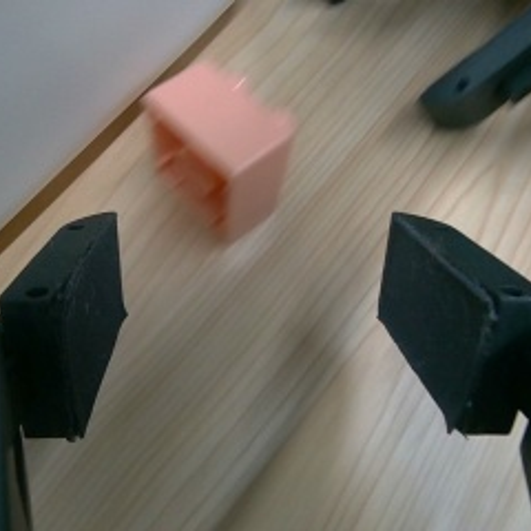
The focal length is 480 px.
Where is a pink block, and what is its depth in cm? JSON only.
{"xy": [224, 138], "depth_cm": 10.6}
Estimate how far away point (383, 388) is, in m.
0.115
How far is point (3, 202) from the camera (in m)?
0.113
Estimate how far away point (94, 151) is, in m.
0.144
